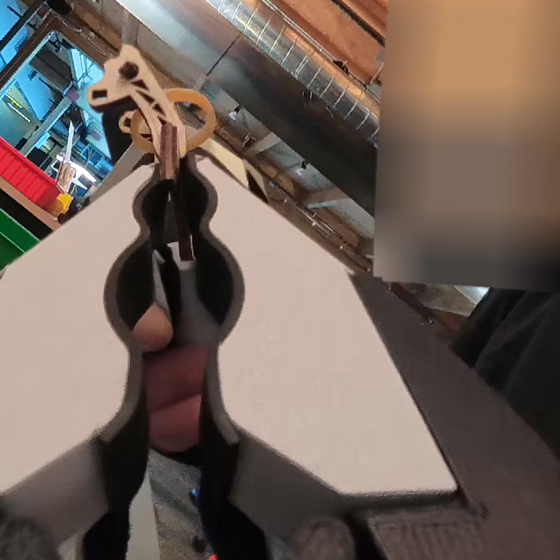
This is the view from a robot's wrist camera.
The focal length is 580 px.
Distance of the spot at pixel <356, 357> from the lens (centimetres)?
About 8.4 centimetres

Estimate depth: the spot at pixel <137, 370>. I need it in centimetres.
About 7.7 centimetres

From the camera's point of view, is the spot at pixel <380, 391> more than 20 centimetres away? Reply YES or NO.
NO

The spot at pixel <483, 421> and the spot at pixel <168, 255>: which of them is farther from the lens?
The spot at pixel <168, 255>

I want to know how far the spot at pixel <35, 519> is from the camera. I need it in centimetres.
About 6.4 centimetres

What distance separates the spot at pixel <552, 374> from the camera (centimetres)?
About 31.2 centimetres

